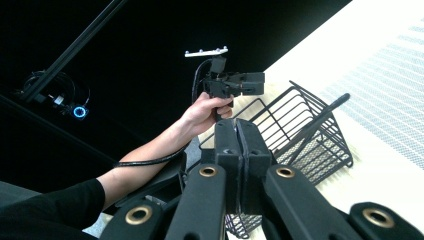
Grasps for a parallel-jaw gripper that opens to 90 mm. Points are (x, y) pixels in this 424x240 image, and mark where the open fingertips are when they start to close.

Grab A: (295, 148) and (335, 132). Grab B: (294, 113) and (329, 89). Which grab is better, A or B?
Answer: B

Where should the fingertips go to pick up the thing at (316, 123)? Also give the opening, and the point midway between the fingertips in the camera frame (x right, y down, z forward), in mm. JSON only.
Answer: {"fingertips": [[306, 113], [329, 99]], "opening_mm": 31, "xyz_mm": [130, -16, 267]}

